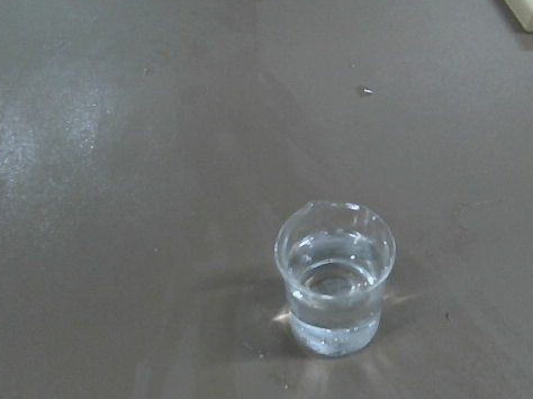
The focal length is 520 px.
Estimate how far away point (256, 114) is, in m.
0.35
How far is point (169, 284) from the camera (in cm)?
27.7
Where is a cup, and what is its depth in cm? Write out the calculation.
Position in the image: (328, 323)
Opposite edges: (277, 264), (384, 290)
Size in the image = √((384 - 277)² + (290 - 264)²) = 110 px
Real size ≈ 4.8 cm
Distance from the camera = focal length · real size / size in the image = 520 · 4.8 / 110 = 22.7 cm
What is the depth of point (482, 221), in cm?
29.7
